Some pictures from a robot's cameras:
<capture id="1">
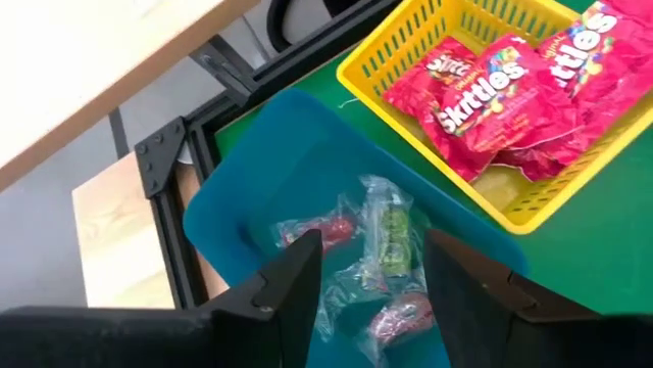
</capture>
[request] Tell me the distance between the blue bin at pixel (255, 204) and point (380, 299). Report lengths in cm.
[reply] 12.7
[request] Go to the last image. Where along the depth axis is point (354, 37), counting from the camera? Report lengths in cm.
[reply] 28.6
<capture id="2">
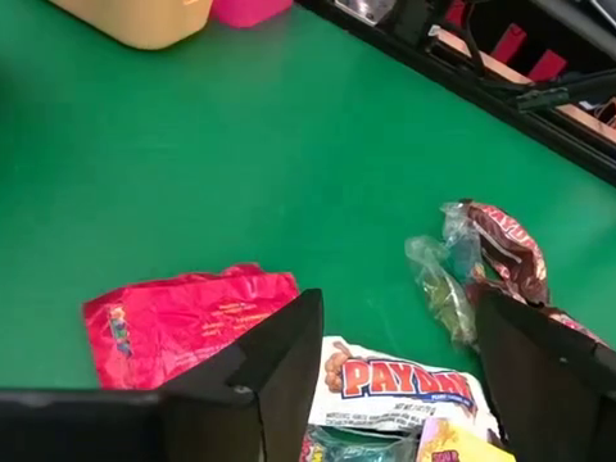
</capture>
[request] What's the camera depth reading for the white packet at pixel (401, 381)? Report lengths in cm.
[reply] 18.3
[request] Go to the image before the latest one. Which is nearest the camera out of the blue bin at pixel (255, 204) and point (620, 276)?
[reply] point (620, 276)
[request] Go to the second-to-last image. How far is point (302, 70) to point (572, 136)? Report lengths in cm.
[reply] 21.1
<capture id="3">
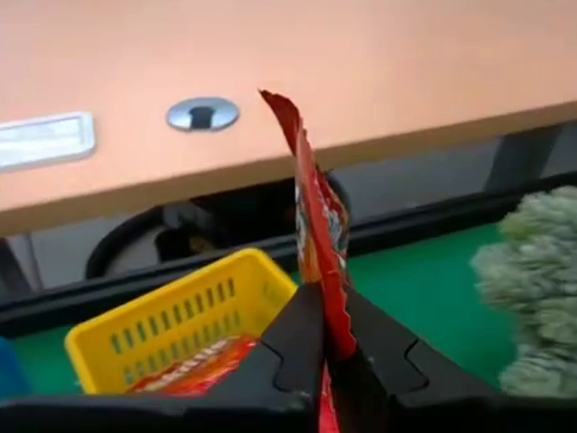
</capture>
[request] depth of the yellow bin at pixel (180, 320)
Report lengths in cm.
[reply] 25.3
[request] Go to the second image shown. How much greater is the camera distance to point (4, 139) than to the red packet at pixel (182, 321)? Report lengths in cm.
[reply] 4.9
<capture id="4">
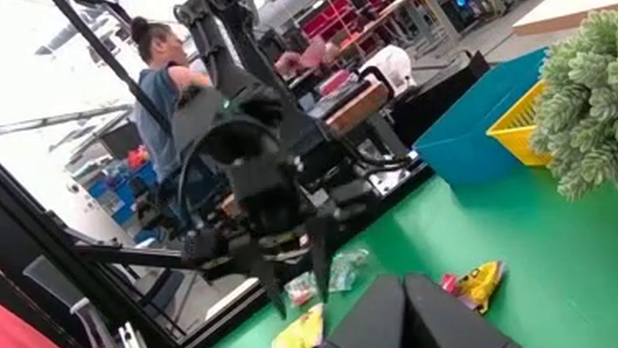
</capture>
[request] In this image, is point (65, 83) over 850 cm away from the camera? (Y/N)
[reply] N.
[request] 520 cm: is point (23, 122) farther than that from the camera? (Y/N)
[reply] N.
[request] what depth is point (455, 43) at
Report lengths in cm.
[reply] 442.5
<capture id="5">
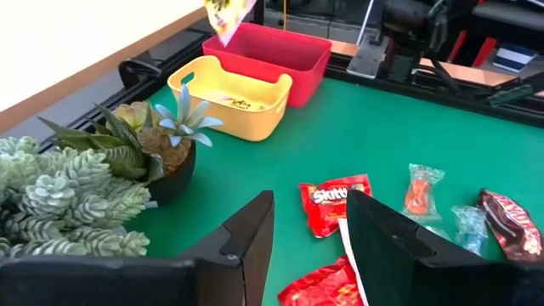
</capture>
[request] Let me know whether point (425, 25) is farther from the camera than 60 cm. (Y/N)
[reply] N.
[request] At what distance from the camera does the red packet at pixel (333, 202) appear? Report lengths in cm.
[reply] 28.4
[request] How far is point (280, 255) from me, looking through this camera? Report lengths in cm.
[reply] 25.8
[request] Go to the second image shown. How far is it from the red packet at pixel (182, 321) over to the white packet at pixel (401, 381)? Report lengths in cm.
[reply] 9.9
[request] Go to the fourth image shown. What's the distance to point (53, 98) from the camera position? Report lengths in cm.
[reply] 398.1
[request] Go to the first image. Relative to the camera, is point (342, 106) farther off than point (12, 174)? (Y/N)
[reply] N.
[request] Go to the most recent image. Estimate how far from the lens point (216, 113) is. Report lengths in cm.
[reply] 34.2
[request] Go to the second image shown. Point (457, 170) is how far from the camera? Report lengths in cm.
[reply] 35.2
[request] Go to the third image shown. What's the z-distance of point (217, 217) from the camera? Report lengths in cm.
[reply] 93.1
